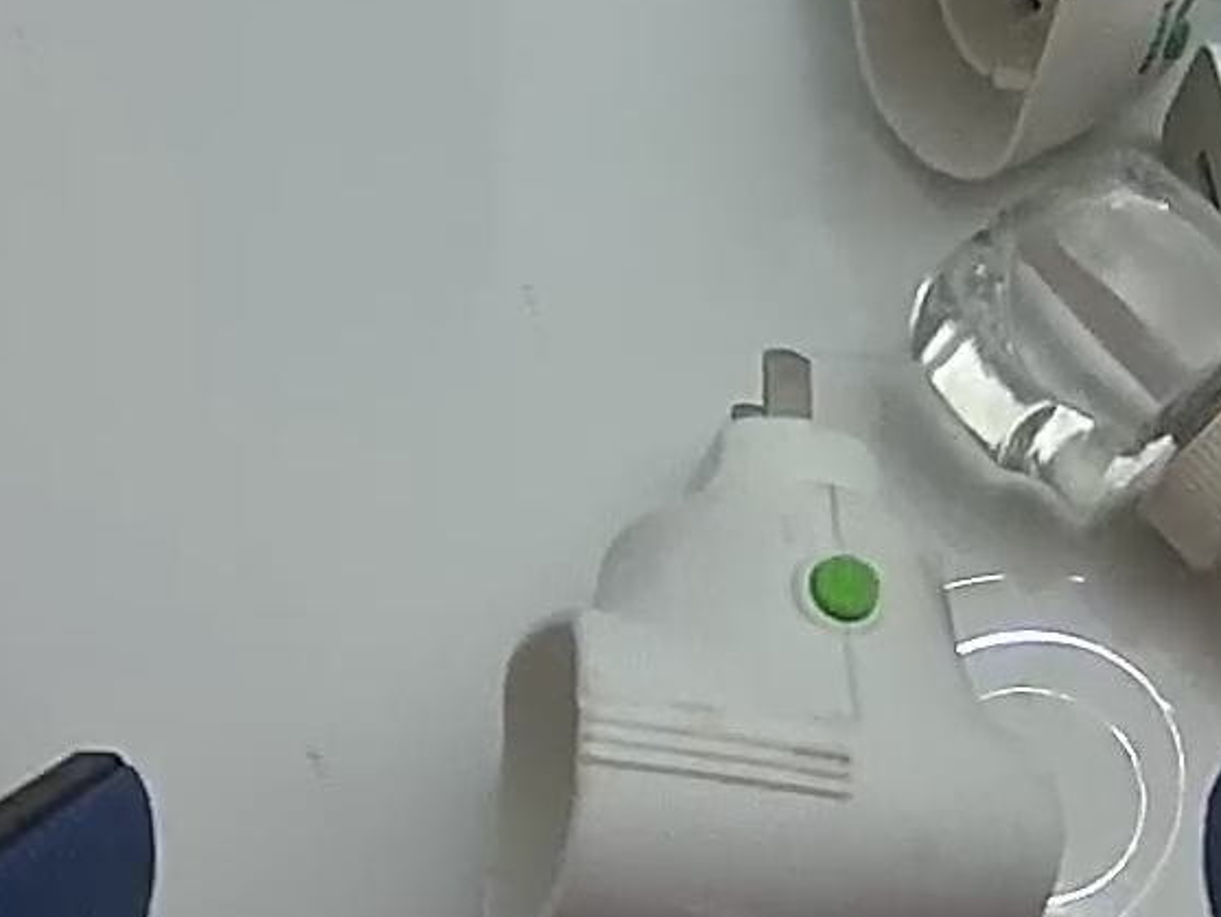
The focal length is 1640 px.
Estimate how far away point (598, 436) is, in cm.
22.7
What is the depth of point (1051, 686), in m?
0.214
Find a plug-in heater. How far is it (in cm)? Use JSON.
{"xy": [769, 795], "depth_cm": 15.2}
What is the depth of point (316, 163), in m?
0.245
